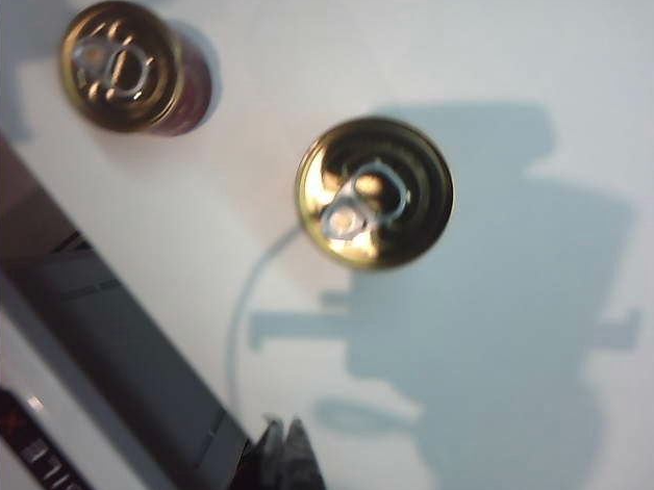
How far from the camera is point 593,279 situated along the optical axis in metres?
0.227

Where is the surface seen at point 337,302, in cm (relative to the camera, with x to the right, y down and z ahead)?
(0.6, 3.0, 24.5)

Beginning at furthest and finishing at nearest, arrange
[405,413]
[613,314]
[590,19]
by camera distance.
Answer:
[405,413]
[613,314]
[590,19]

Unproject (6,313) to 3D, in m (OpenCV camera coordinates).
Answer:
(-0.189, 0.041, 0.283)

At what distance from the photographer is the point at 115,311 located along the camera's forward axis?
1.794ft

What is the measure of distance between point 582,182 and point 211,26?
0.190 m

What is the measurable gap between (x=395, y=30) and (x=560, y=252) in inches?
5.14

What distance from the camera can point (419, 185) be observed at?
0.160m

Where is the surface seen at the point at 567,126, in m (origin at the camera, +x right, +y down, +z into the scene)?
(0.110, -0.054, 0.216)

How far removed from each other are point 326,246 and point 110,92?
4.61 inches

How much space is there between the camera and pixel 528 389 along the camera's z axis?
241 mm

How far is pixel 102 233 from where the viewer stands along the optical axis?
255 millimetres

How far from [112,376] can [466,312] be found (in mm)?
369

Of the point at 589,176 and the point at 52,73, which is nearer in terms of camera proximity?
the point at 589,176

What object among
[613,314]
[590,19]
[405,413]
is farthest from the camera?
[405,413]

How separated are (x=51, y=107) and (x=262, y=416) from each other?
19.7cm

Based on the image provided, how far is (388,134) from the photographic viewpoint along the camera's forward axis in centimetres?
15.8

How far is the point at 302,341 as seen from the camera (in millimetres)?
252

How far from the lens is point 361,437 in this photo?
257 millimetres

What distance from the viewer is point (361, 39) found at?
0.221 meters

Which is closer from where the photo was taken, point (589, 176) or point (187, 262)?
point (589, 176)

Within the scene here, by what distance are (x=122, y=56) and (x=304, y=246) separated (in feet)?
0.382
